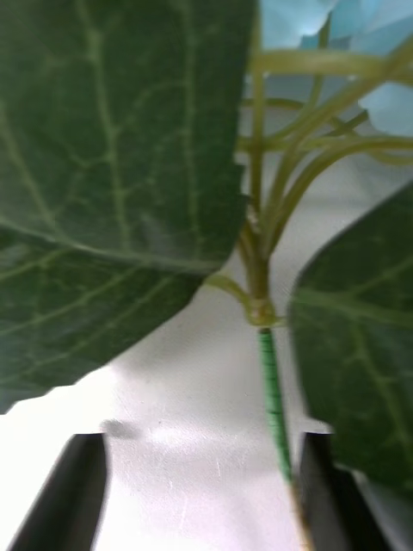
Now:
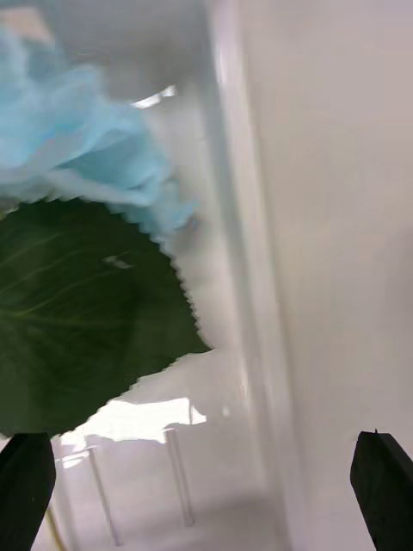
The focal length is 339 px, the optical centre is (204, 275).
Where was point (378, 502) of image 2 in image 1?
on the gripper
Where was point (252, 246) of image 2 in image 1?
out of view
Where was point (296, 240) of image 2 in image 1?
out of view
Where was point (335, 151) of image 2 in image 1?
out of view
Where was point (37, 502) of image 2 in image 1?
on the gripper
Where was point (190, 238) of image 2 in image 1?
out of view
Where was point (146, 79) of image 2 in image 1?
out of view
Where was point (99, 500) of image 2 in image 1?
out of view
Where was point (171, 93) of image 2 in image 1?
out of view
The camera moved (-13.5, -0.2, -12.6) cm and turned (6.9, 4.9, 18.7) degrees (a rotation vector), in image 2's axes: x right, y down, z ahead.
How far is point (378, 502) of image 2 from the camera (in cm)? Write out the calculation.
Same point in image 1: it moves with the camera, so can't triangulate
Estimated depth: about 8.7 cm
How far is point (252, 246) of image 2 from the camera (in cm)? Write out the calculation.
Same point in image 1: out of view, so can't triangulate
Estimated depth: about 20.1 cm
